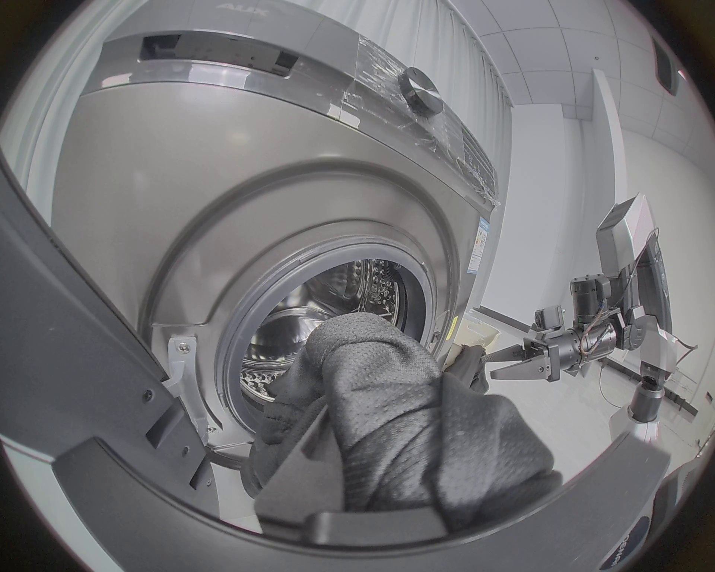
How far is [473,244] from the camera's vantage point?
0.324 m

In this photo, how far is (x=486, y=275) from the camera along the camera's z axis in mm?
2054

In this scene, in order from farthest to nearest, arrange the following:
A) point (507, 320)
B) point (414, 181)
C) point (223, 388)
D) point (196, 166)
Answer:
point (507, 320)
point (414, 181)
point (223, 388)
point (196, 166)

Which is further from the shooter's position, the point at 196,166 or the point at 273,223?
the point at 273,223

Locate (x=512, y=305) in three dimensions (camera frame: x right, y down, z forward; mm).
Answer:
(1857, 235, 1940)

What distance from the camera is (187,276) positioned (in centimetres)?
10.8

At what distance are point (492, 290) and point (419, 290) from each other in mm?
2392

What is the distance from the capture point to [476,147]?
24.9cm

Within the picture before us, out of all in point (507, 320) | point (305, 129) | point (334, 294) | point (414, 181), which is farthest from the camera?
point (507, 320)

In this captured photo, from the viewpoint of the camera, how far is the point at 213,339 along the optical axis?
0.438ft

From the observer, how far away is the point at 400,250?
219 millimetres

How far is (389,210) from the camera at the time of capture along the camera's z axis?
198mm

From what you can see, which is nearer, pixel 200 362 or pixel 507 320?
pixel 200 362

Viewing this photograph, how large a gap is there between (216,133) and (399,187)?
169mm

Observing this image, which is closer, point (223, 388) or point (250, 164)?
point (250, 164)

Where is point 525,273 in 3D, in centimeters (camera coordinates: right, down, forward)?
(194.1, -14.9, 180.0)

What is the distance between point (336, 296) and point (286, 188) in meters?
0.443

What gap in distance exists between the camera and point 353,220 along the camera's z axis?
0.179 m

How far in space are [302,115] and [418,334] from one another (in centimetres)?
33.9

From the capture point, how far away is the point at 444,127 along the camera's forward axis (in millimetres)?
185

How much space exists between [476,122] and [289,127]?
1.880 metres

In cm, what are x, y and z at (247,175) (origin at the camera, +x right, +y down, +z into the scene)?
(-7.2, -7.3, 10.6)

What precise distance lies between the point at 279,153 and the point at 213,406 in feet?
0.761
